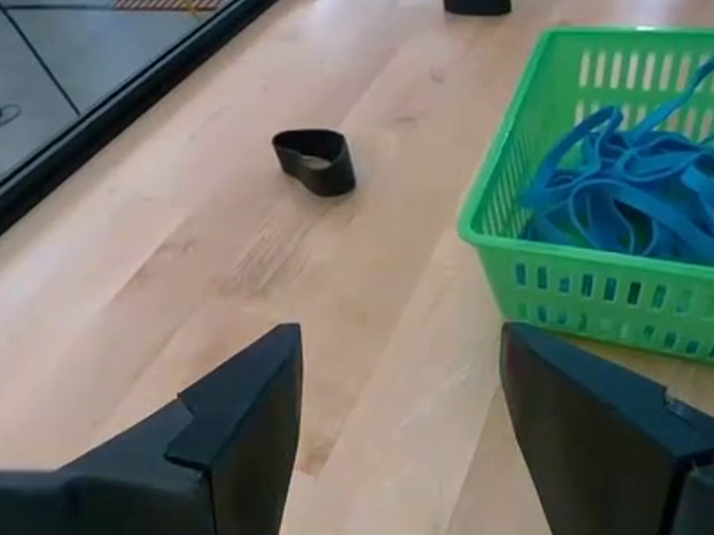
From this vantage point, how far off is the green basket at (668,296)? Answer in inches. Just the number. 6.9
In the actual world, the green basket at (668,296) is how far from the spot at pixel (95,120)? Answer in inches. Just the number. 14.5
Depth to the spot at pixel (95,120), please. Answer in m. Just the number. 0.396
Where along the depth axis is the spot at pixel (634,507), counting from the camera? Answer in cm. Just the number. 6.6
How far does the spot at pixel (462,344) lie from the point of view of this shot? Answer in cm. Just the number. 22.9
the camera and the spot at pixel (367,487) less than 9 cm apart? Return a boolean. false
